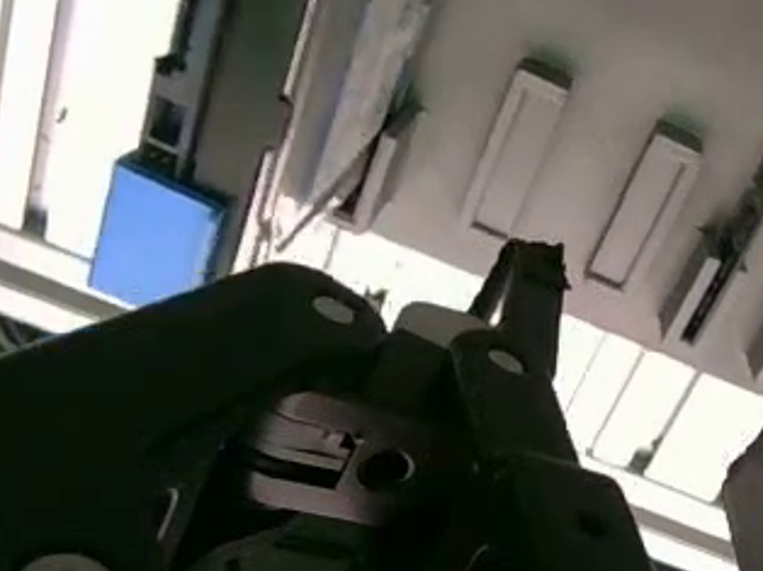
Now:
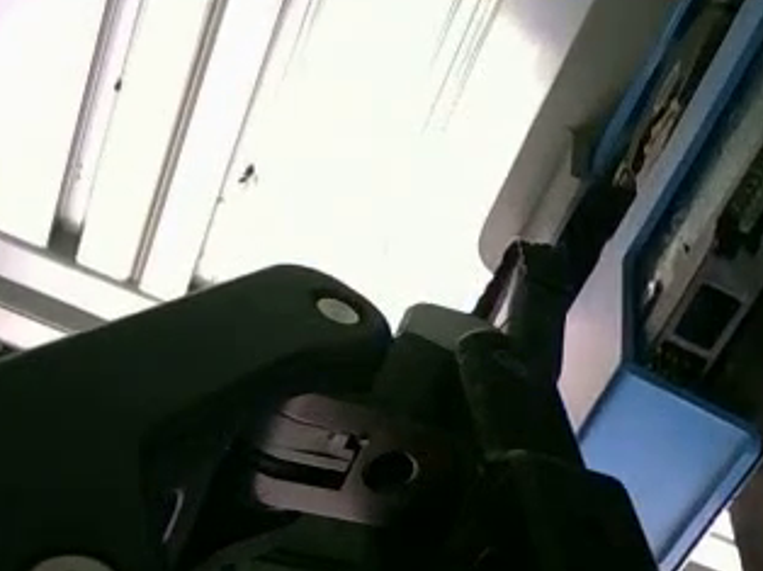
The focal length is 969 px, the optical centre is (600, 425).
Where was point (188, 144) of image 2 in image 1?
[6, 90]
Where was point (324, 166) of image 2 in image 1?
[119, 103]
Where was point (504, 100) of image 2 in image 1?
hidden
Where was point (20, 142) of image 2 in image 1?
out of view
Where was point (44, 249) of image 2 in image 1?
out of view
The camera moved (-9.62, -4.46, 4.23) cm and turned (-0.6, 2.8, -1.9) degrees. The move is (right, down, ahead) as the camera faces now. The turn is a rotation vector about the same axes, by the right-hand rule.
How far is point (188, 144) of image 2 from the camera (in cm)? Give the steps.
Match in image 1: (6, 90)
Lens distortion: too large to triangulate
Estimated depth ≈ 26.6 cm
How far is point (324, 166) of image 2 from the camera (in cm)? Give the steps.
Match in image 1: (119, 103)
Lens distortion: small
With the camera's turn undone = (119, 103) rotated by (0.6, -2.8, 1.9) degrees = (68, 66)
Parallax in x = 68 - 324 = -256 px
Pixels from centre = 68 - 600 = -532 px
Depth = (focal length × move right - pixels from centre × move ahead) / parallax = (969 × (-9.62) - (-532) × 4.23) / (-256) = (-9321.78 - (-2250.36)) / (-256) = -7071.42 / (-256) = 27.6 cm
